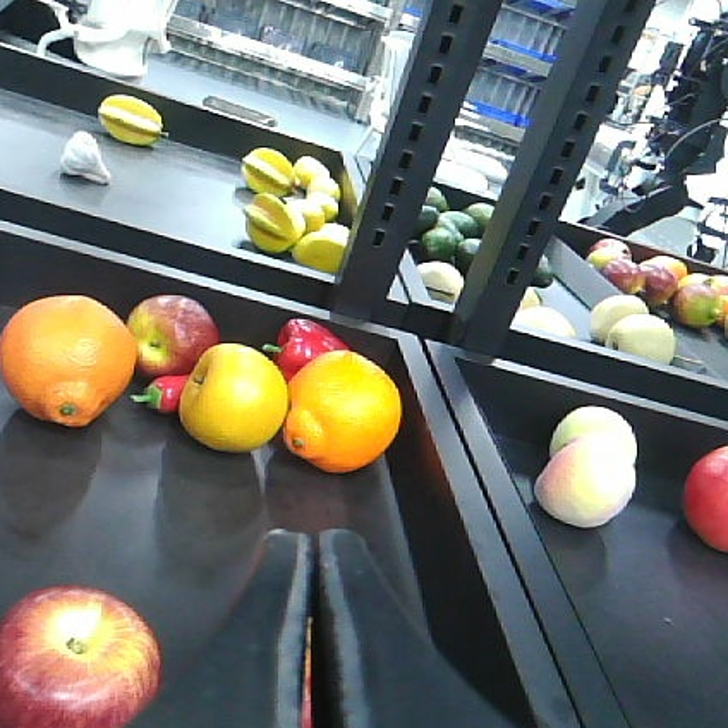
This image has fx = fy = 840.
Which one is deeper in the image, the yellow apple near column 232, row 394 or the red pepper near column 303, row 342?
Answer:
The red pepper
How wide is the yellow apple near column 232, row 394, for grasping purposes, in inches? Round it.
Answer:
3 in
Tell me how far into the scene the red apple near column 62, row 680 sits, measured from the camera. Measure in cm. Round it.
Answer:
34 cm
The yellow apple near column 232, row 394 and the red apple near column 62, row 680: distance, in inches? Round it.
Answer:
12 in
